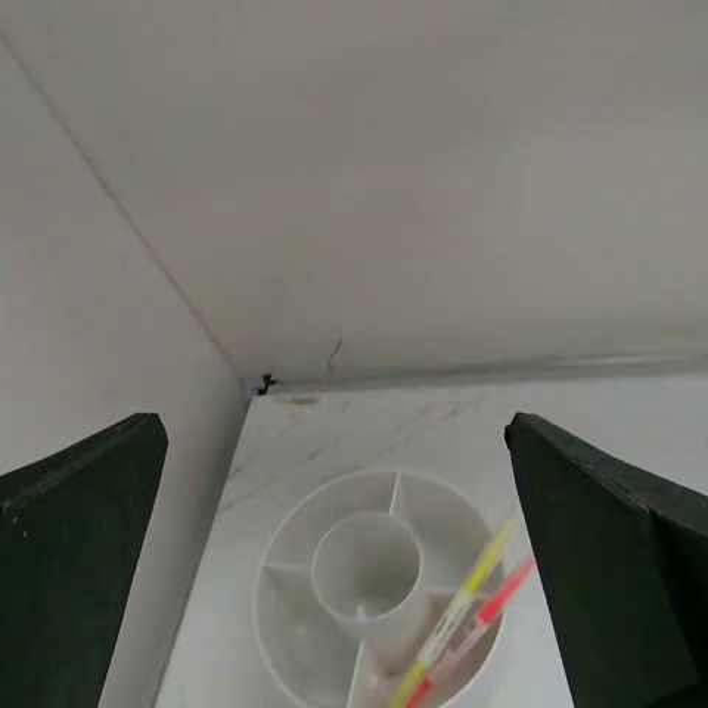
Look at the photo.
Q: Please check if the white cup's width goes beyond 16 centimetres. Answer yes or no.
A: no
